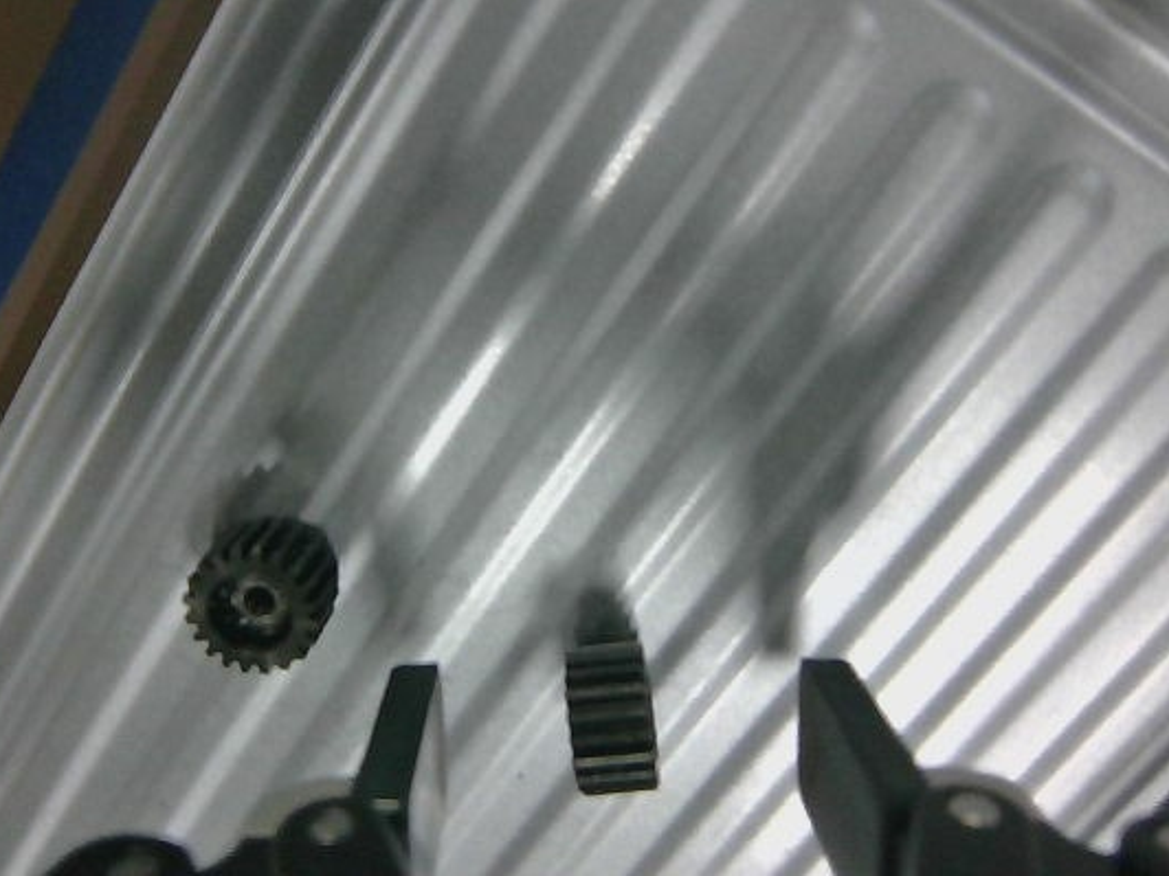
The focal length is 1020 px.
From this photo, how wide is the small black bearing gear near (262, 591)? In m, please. 0.021
